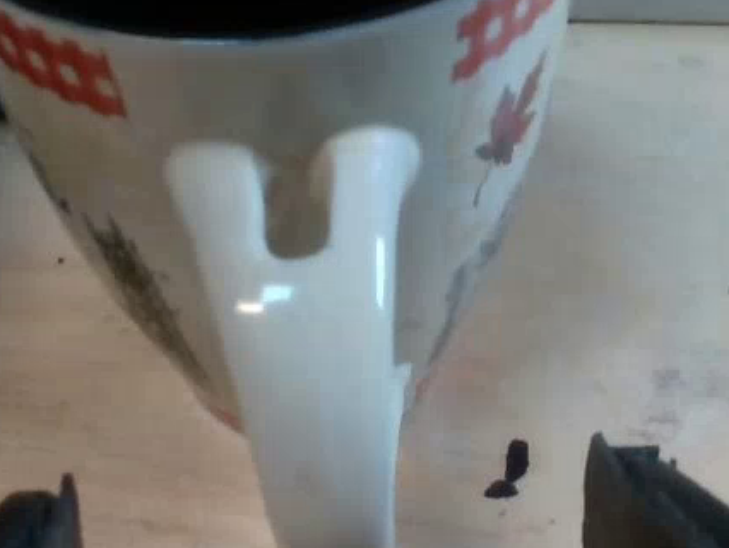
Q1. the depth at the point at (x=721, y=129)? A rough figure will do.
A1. 25 centimetres.

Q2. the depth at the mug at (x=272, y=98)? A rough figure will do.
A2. 11 centimetres.

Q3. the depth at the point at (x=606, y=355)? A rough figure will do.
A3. 20 centimetres.

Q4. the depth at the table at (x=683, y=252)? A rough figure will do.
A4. 22 centimetres.

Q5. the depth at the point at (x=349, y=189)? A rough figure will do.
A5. 11 centimetres.

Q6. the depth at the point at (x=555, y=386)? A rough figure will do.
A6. 20 centimetres.

